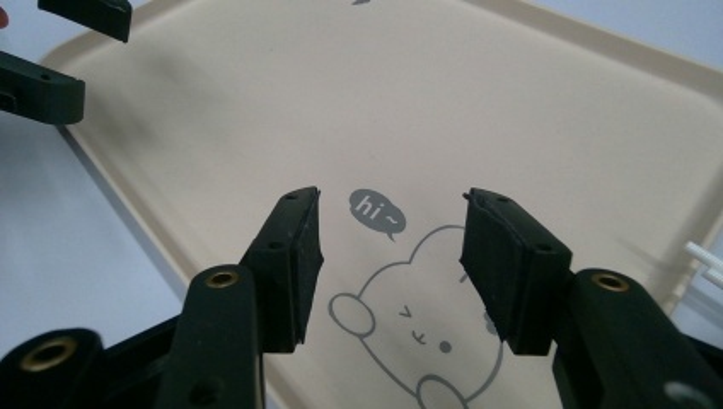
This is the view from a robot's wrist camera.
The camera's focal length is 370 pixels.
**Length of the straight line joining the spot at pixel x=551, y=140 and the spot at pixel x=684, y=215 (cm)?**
~6.6 cm

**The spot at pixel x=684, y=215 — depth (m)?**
Roughly 0.164 m from the viewpoint.

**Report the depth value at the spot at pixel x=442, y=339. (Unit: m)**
Its depth is about 0.145 m.

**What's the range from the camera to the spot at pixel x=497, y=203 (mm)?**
I'd estimate 93 mm.

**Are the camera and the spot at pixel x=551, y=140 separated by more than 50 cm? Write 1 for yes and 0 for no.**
0

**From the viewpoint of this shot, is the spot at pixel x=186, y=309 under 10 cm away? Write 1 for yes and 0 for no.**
1

